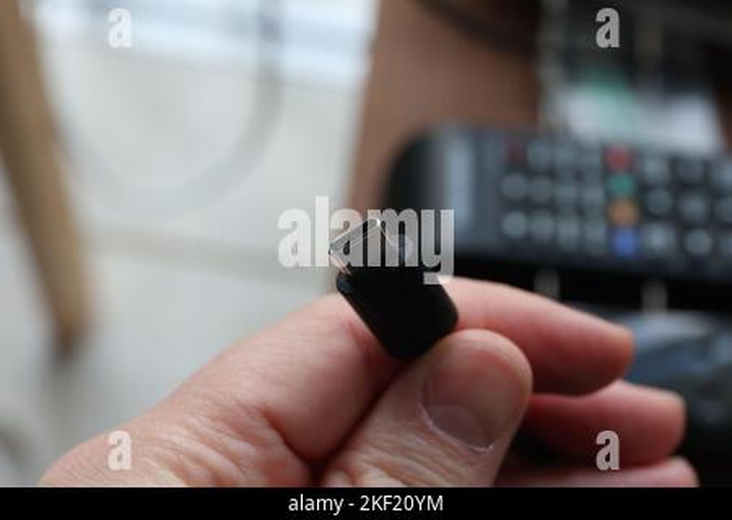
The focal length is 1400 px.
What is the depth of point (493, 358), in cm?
25.1
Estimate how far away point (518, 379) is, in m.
0.254
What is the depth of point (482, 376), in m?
0.251
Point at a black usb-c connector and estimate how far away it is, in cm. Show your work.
Location: (391, 291)
Opposite edges: (345, 233), (433, 343)
Apparent size = sqrt((433 - 345)**2 + (343 - 233)**2) = 141 px
True size ~ 2.3 cm
Distance = focal length * true size / apparent size = 1400 * 2.3 / 141 = 22.8 cm
